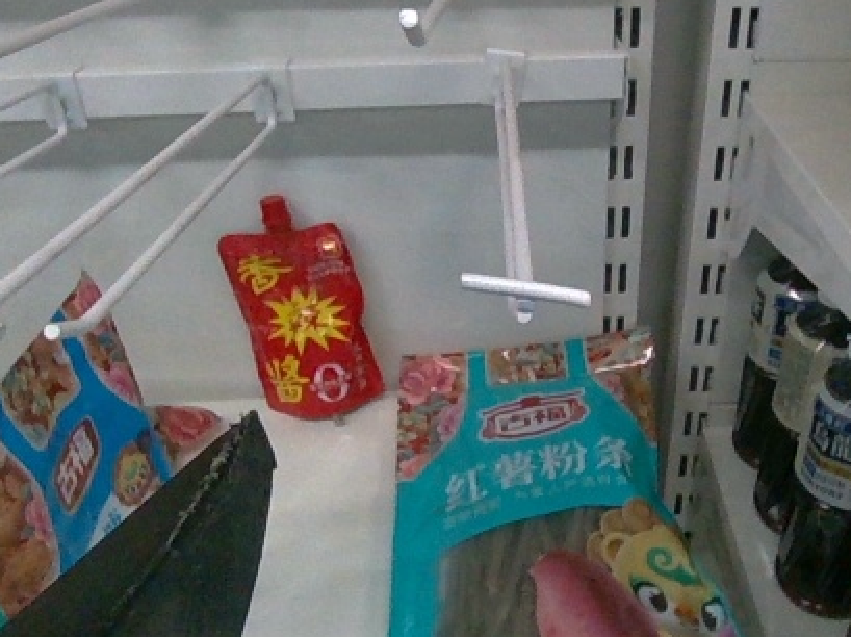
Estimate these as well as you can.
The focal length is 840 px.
1. Tell me the along-axis distance from the gripper's tips to the teal packet at column 558, row 563.
approx. 24.1 cm
